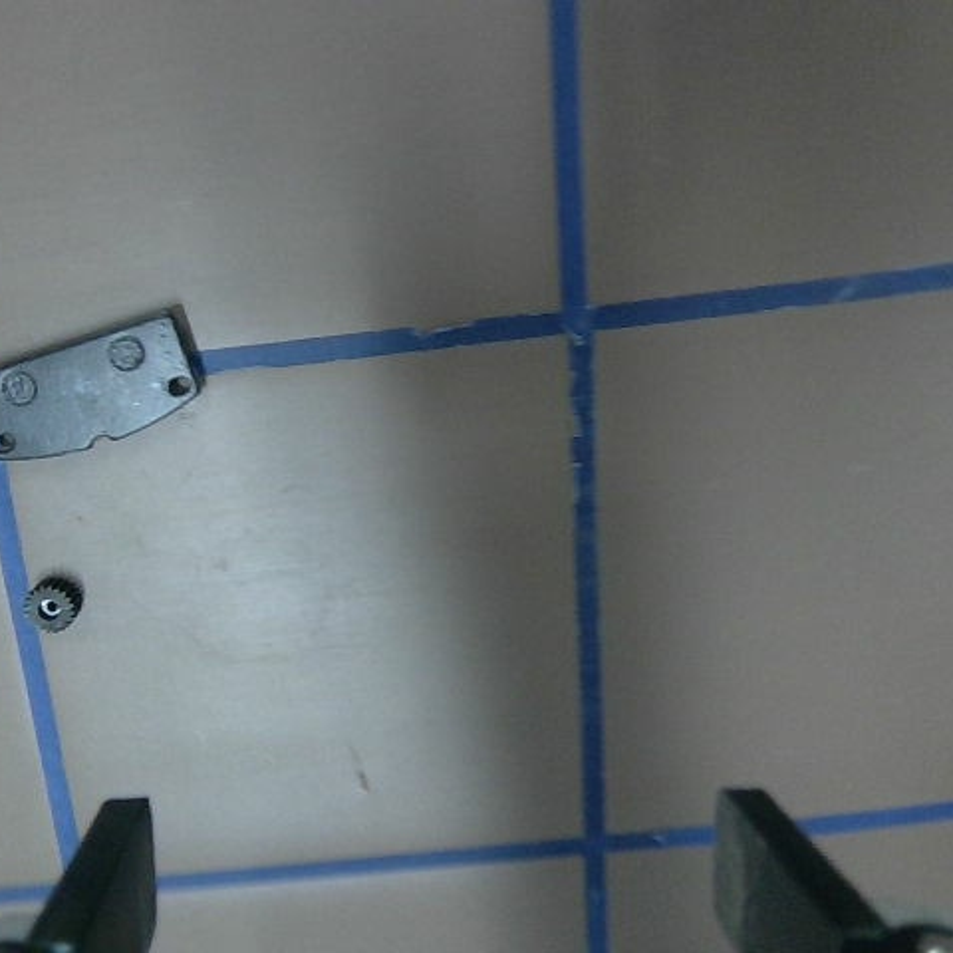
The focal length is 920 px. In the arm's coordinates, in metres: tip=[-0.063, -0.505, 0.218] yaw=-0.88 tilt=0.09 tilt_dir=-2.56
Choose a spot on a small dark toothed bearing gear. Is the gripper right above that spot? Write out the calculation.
Small dark toothed bearing gear: pixel (54, 604)
Where the gripper would land: (395, 506)
Error right in the picture ≈ -0.145 m
Error up in the picture ≈ -0.040 m
Picture right, in the arm's axes = (cos(yaw), sin(yaw)) = (cos(-0.88), sin(-0.88)) = (0.637, -0.771)
Picture up, in the arm's axes = (-sin(yaw), cos(yaw)) = (0.771, 0.637)
Move = error right × picture right + error up × picture up = -0.145 × (0.637, -0.771) + (-0.040) × (0.771, 0.637) = (-0.123, 0.086) m
Goal = tip + move = (-0.063, -0.505) + (-0.123, 0.086) = (-0.186, -0.419) m
Distance to move = √((-0.123)² + 0.086²) = 0.150 m
Lined up (within 0.02 m)? 0.150 ≥ 0.02, so no
